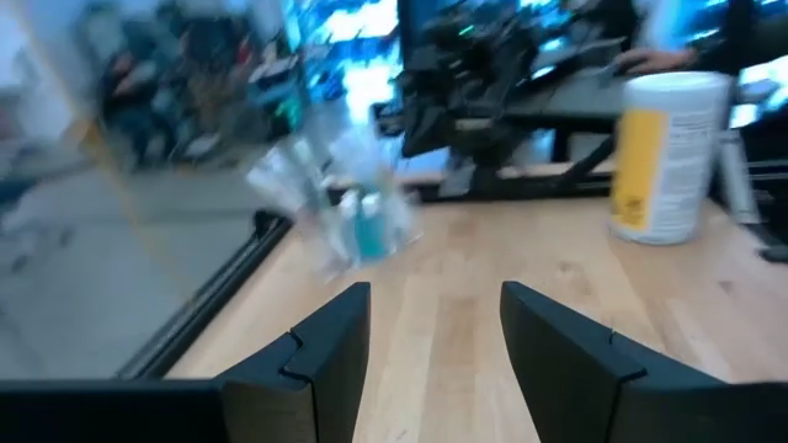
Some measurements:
The longest visible dimension of the yellow label is 6 in.
